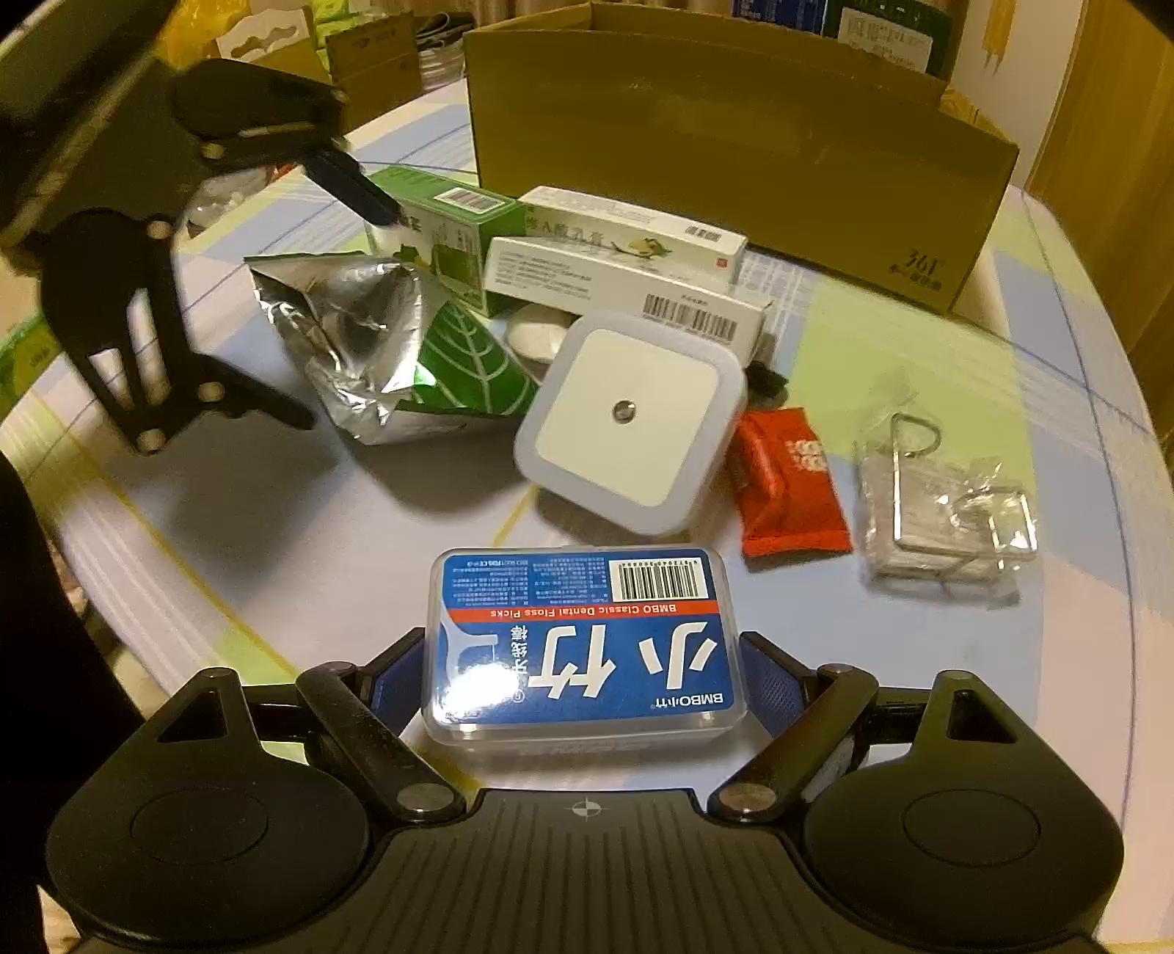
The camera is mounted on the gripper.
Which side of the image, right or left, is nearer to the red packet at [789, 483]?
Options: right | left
right
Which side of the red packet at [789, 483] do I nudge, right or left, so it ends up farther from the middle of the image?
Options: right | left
left
